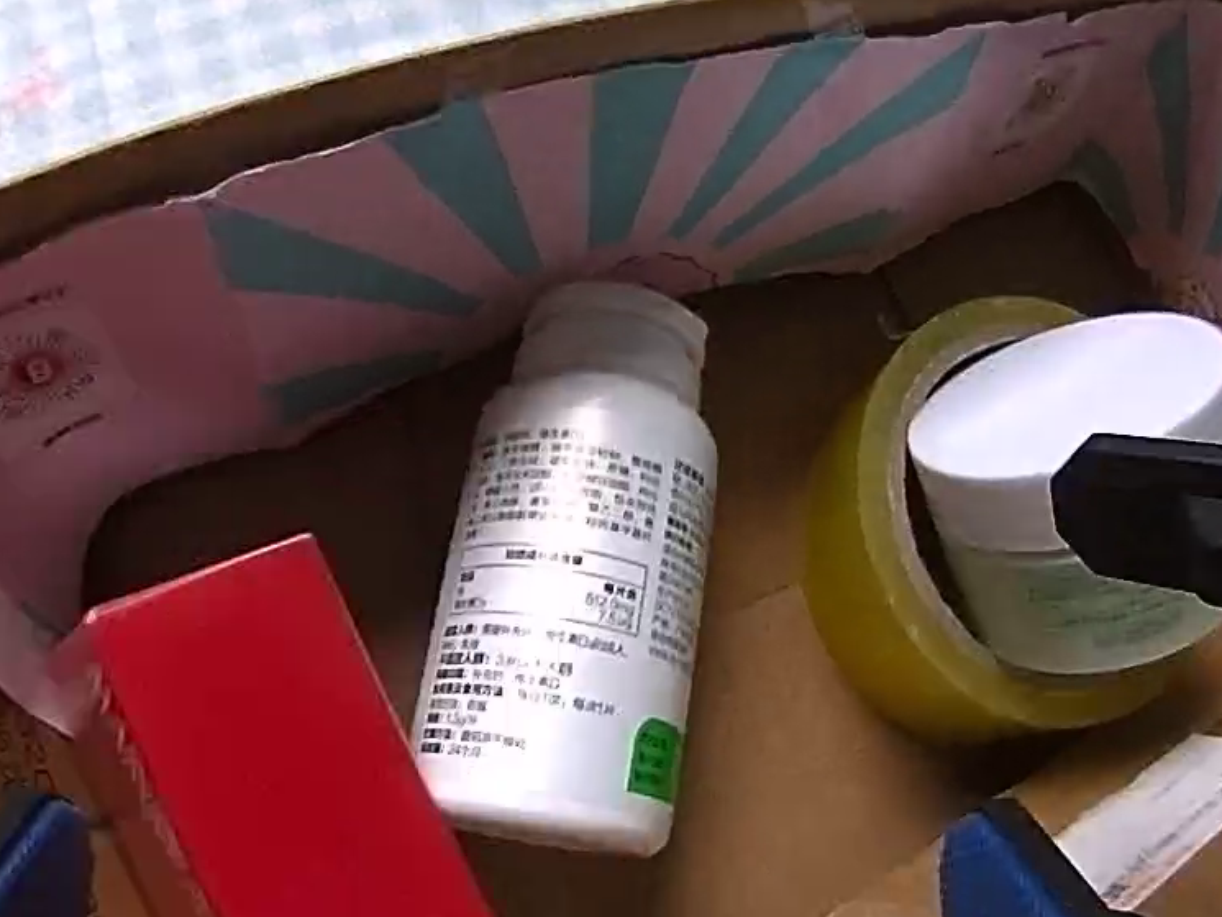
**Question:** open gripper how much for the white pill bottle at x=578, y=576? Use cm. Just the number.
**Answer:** 4.6

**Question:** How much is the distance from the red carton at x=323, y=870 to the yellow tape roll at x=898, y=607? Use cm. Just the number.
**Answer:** 11.4

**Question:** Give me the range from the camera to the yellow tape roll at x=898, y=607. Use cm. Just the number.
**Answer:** 18.1

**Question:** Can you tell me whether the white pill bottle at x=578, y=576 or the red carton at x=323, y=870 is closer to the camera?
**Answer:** red carton

